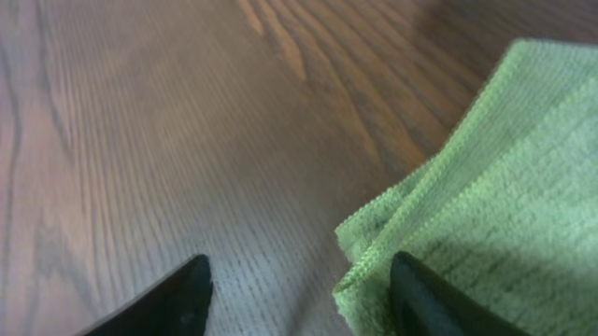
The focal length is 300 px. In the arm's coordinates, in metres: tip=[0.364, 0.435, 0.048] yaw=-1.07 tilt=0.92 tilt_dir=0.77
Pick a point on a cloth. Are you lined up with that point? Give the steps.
Cloth: at (491, 214)
Going straight down, the gripper lands at: (334, 289)
Error right in the image ≈ 0.064 m
Error up in the image ≈ 0.022 m
Image right, in the arm's axes = (cos(yaw), sin(yaw)) = (cos(-1.07), sin(-1.07)) = (0.480, -0.877)
Image up, in the arm's axes = (-sin(yaw), cos(yaw)) = (0.877, 0.480)
Move = error right × image right + error up × image up = 0.064 × (0.480, -0.877) + 0.022 × (0.877, 0.480) = (0.050, -0.046) m
New position = tip + move = (0.364, 0.435) + (0.050, -0.046) = (0.414, 0.389) m
Length of the move = √(0.050² + (-0.046)²) = 0.068 m
Lined up (within 0.02 m)? 0.068 ≥ 0.02, so no
